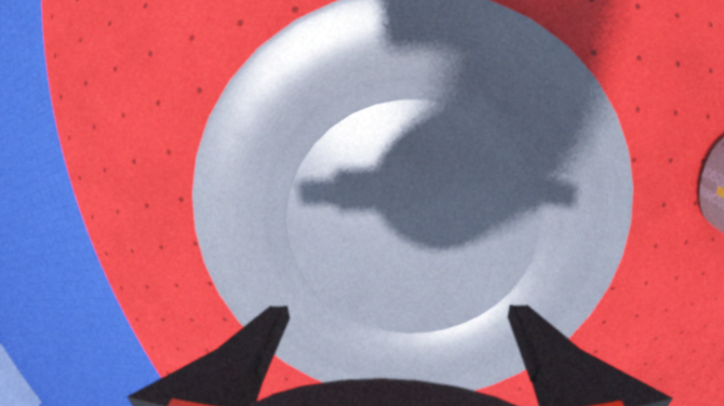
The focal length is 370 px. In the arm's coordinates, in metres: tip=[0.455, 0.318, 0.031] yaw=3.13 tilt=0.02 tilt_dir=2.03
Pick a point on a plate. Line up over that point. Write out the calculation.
Plate: pixel (412, 187)
Going straight down, the gripper lands at: (400, 211)
Gap right in the image ≈ 0.006 m
Gap up in the image ≈ 0.012 m
Image right, in the arm's axes = (cos(yaw), sin(yaw)) = (cos(3.13), sin(3.13)) = (-1.000, 0.012)
Image up, in the arm's axes = (-sin(yaw), cos(yaw)) = (-0.012, -1.000)
Move = gap right * image right + gap up * image up = 0.006 * (-1.000, 0.012) + 0.012 * (-0.012, -1.000) = (-0.006, -0.012) m
Target = tip + move = (0.455, 0.318) + (-0.006, -0.012) = (0.449, 0.306) m
Length of the move = sqrt((-0.006)^2 + (-0.012)^2) = 0.013 m
Lined up to begin with (within 0.02 m)? 0.013 < 0.02, so yes
